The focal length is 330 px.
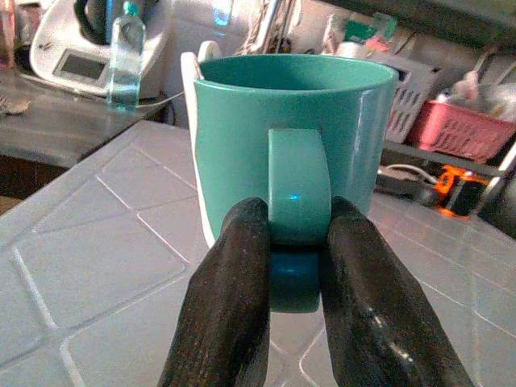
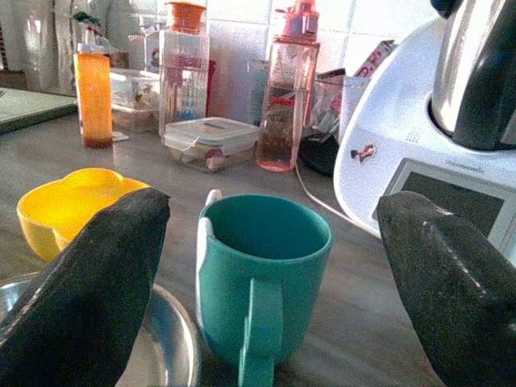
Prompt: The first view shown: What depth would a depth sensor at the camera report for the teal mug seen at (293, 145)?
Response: 90 millimeters

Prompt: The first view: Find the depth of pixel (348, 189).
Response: 119 millimeters

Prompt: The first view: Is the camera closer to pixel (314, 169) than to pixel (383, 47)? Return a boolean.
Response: true

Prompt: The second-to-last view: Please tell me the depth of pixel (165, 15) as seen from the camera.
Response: 862 millimeters

